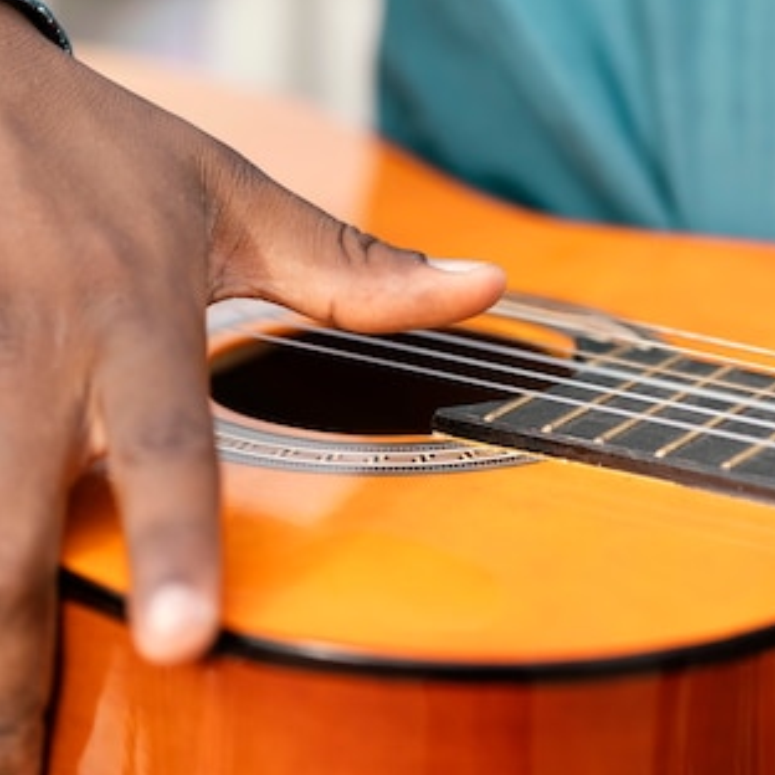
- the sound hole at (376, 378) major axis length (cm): 8.6
